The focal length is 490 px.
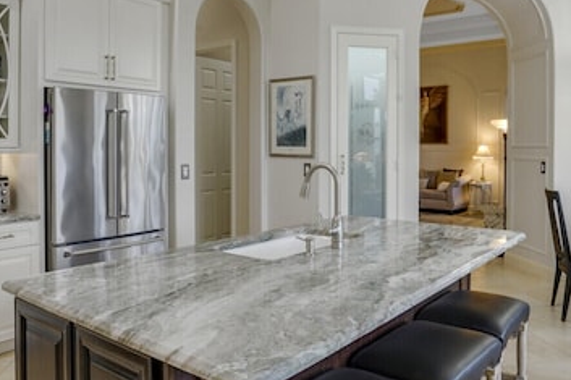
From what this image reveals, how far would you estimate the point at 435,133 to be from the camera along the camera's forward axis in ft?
32.3

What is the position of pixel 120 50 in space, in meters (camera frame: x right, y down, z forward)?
(-1.20, -1.03, 3.66)

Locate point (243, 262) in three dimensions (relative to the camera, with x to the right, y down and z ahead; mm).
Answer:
(-154, 272, 1935)

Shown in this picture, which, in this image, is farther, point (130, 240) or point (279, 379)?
point (130, 240)

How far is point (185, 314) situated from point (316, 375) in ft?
1.68

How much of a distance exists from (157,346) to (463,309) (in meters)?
1.41

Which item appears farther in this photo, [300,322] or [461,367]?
[461,367]

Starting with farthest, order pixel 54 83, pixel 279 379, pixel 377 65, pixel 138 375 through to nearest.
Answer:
pixel 377 65 > pixel 54 83 > pixel 138 375 > pixel 279 379

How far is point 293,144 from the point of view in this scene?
179 inches

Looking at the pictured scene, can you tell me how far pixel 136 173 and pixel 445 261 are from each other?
2.51 metres

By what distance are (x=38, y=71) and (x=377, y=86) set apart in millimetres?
2732

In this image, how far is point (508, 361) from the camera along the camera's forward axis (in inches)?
118

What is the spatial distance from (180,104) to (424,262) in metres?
2.72

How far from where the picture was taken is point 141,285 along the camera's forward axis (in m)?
1.63

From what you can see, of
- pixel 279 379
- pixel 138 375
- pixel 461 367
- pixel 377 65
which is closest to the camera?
pixel 279 379

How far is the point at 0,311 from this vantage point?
3.33 m

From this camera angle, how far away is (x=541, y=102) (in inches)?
192

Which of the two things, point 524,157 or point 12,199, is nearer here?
point 12,199

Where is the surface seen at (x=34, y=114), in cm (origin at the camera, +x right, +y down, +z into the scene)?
(-163, -51, 335)

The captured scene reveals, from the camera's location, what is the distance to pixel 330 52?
434cm

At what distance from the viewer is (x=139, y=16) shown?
3.75 m

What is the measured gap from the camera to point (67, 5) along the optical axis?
11.0 ft

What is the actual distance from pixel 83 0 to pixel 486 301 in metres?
3.17
